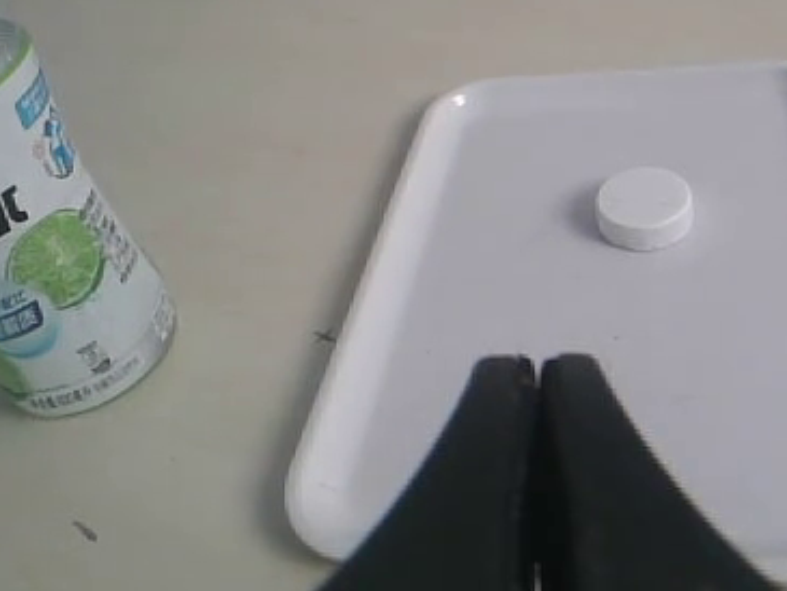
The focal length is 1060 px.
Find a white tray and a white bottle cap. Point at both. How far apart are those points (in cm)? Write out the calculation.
White tray: pixel (734, 341), depth ≈ 38.8 cm
White bottle cap: pixel (643, 201), depth ≈ 43.8 cm
Offset across the image ≈ 5.5 cm
Depth offset = 43.8 - 38.8 = 5.0 cm
Distance = sqrt(offset across the image^2 + depth offset^2) = sqrt(5.5^2 + 5.0^2) = 7.4 cm
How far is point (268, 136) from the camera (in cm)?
54.9
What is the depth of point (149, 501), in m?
0.381
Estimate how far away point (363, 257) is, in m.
0.463
